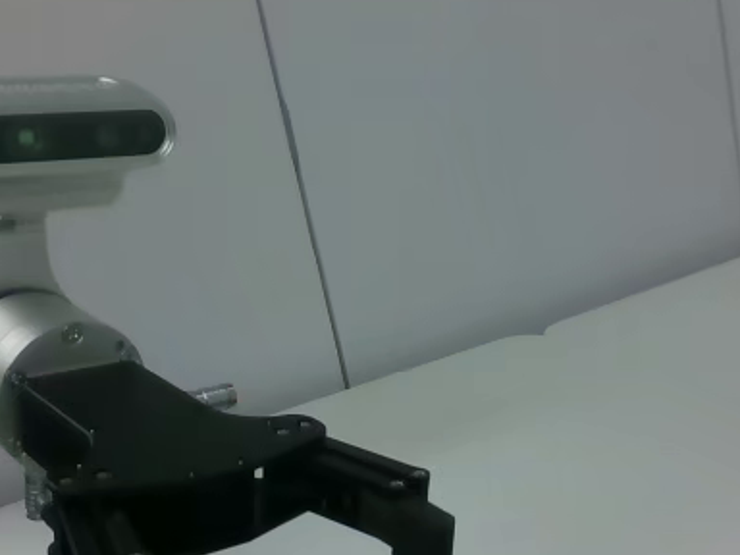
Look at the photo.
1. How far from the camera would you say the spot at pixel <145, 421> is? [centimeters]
38
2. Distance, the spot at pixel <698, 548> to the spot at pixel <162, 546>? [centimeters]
32
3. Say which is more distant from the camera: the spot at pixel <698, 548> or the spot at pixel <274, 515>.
spot at pixel <698, 548>
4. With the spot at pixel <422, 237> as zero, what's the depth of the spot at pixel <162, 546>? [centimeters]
-60
